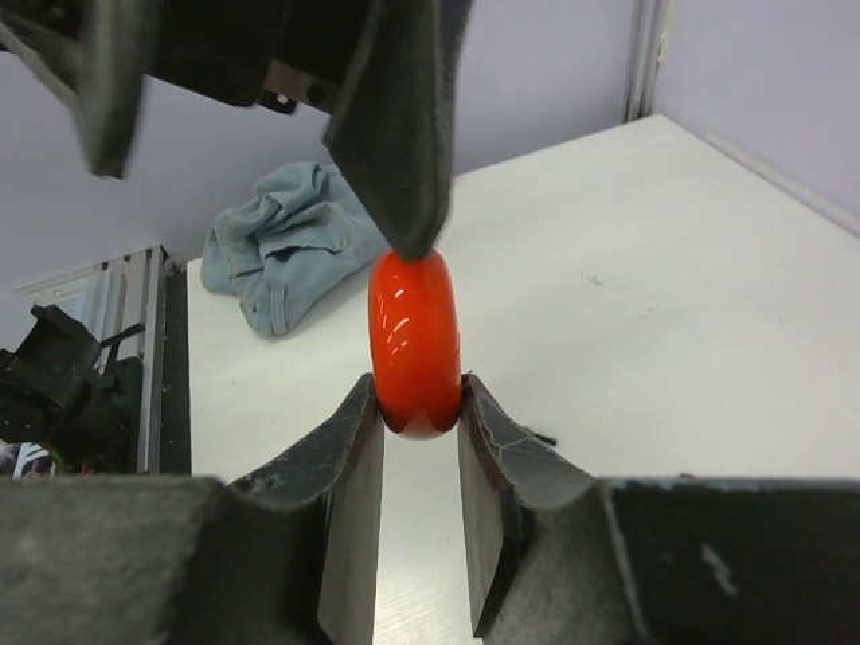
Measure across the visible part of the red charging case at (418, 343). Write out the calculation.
Physical span ≈ 2.1 cm
Edge pixels: (370, 346), (460, 342)
Span in pixels = sqrt((460 - 370)^2 + (346 - 342)^2) = 90 px
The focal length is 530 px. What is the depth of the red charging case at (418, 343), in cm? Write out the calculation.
Depth = focal length * physical span / span in pixels = 530 * 2.1 / 90 = 12.4 cm
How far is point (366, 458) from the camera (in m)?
0.10
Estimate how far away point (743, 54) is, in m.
0.61
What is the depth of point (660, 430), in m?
0.42
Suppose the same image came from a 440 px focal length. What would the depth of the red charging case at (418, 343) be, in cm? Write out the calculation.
Depth = focal length * physical span / span in pixels = 440 * 2.1 / 90 = 10.3 cm
